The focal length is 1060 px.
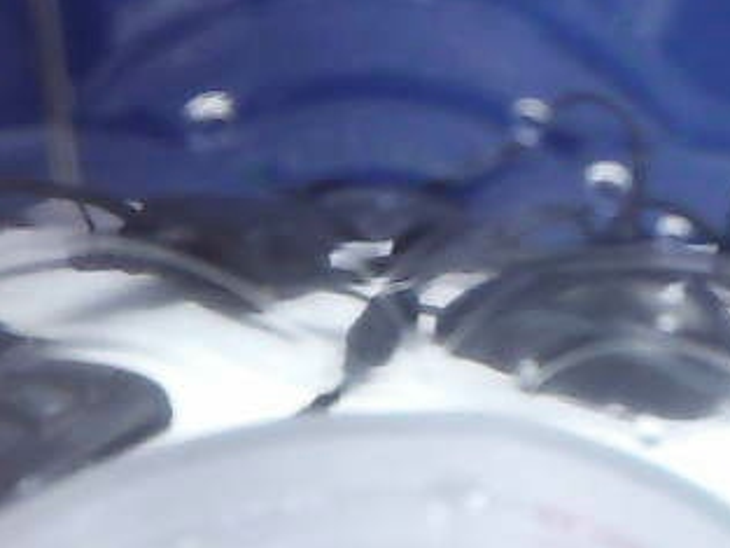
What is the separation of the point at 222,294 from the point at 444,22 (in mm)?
243

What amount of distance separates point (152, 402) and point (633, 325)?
0.146 m

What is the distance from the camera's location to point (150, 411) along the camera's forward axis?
0.303 meters

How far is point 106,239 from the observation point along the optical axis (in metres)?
0.397

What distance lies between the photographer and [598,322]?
12.95 inches

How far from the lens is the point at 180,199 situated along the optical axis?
0.411m

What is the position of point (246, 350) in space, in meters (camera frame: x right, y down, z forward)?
(-0.039, 0.026, 0.358)

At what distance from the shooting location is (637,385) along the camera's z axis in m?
0.323

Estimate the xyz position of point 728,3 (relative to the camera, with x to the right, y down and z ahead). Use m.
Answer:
(0.176, -0.132, 0.508)

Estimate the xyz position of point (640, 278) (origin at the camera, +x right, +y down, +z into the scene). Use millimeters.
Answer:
(87, 1, 329)

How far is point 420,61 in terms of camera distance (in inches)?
22.70

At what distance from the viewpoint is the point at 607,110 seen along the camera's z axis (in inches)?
21.51

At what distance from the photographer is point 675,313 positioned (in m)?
0.323

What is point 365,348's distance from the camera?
347 millimetres
